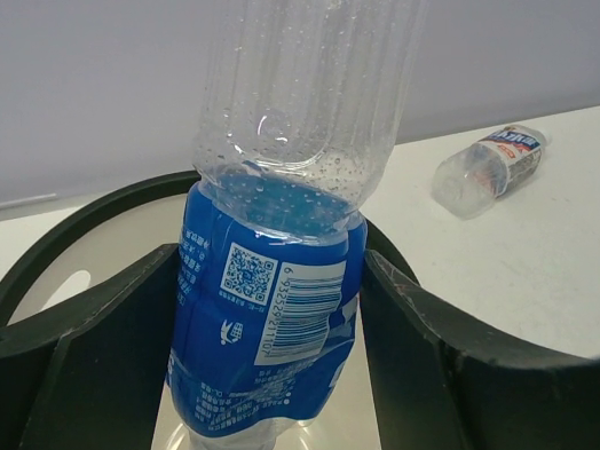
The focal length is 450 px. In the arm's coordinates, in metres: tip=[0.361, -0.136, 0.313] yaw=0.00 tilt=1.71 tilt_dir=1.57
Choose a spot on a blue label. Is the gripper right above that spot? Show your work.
Blue label: pixel (265, 326)
Going straight down, the gripper lands at: (268, 258)
Offset right in the image ≈ 0.000 m
Offset up in the image ≈ -0.030 m
Image right, in the arm's axes = (cos(yaw), sin(yaw)) = (cos(0.00), sin(0.00)) = (1.000, 0.000)
Image up, in the arm's axes = (-sin(yaw), cos(yaw)) = (0.000, 1.000)
Move = offset right × image right + offset up × image up = 0.000 × (1.000, 0.000) + (-0.030) × (0.000, 1.000) = (0.000, -0.030) m
Target = tip + move = (0.361, -0.136) + (0.000, -0.030) = (0.361, -0.166) m
Length of the move = √(0.000² + (-0.030)²) = 0.030 m
Lined up (within 0.02 m)? 0.030 ≥ 0.02, so no
